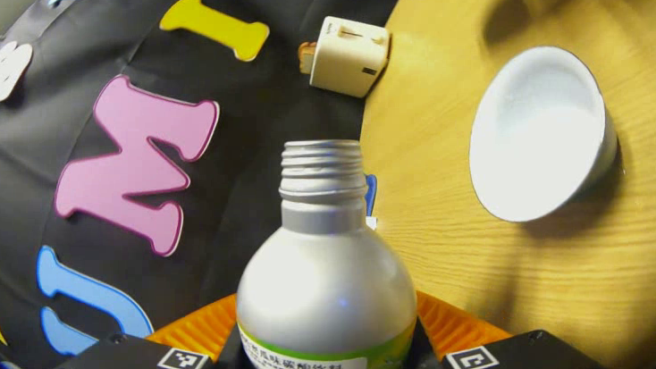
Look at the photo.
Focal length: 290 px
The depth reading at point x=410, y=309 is 8.7 centimetres.
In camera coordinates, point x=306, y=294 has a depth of 7.6 centimetres.
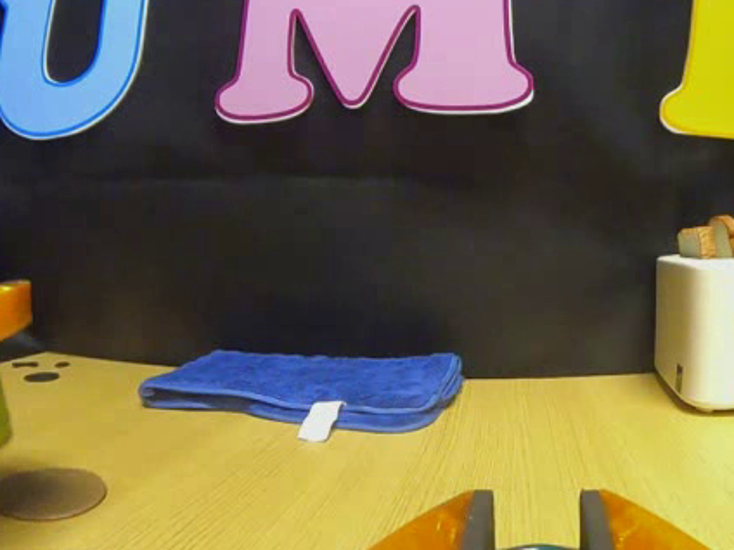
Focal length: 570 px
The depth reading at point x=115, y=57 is 64.2 centimetres.
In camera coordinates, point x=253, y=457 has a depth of 47.6 centimetres.
